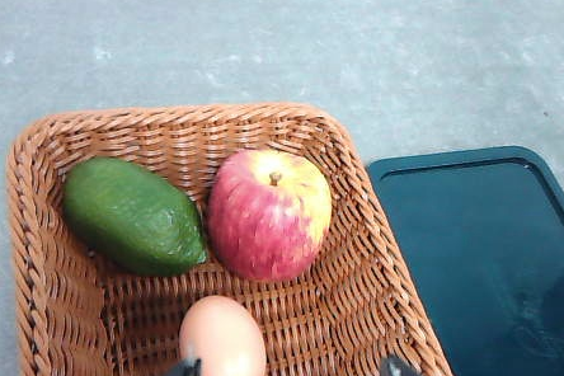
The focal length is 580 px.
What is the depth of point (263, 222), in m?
0.302
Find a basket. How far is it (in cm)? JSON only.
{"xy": [45, 313], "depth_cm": 26.5}
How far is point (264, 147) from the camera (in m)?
0.375
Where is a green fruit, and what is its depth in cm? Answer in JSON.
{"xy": [134, 217], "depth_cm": 30.3}
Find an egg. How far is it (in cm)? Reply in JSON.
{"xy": [224, 349], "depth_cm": 28.7}
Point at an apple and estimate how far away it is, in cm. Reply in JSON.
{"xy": [271, 212], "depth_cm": 30.1}
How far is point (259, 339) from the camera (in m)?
0.300
